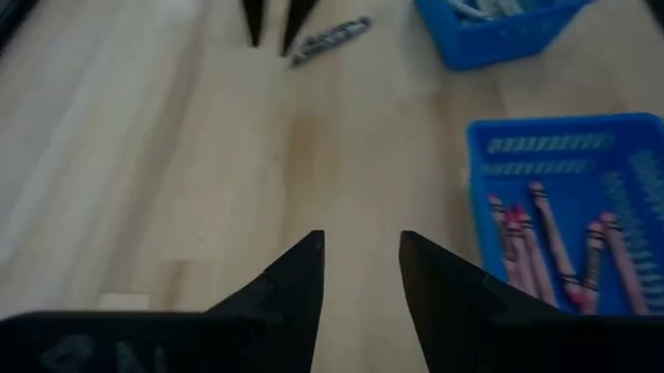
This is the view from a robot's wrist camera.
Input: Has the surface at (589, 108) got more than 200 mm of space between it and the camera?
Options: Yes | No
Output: Yes
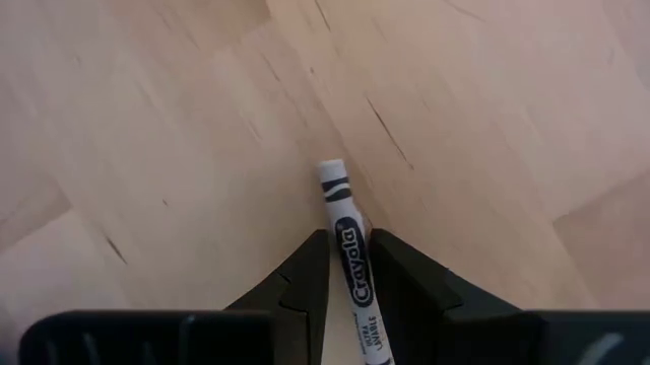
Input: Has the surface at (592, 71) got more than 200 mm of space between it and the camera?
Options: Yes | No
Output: No
